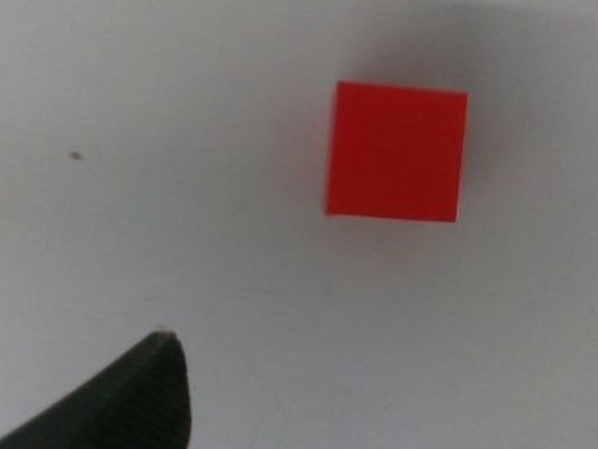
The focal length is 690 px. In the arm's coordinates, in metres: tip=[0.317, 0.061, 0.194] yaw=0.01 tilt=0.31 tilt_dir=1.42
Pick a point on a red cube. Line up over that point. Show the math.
Red cube: at (395, 150)
Spot straight below the gripper: (352, 257)
Error right in the image ≈ 0.013 m
Error up in the image ≈ 0.046 m
Image right, in the arm's axes = (cos(yaw), sin(yaw)) = (cos(0.01), sin(0.01)) = (1.000, 0.010)
Image up, in the arm's axes = (-sin(yaw), cos(yaw)) = (-0.010, 1.000)
Move = error right · image right + error up · image up = 0.013 · (1.000, 0.010) + 0.046 · (-0.010, 1.000) = (0.013, 0.046) m
Target = tip + move = (0.317, 0.061) + (0.013, 0.046) = (0.330, 0.107) m
Length of the move = √(0.013² + 0.046²) = 0.048 m
Lined up already (within 0.02 m)? 0.048 ≥ 0.02, so no
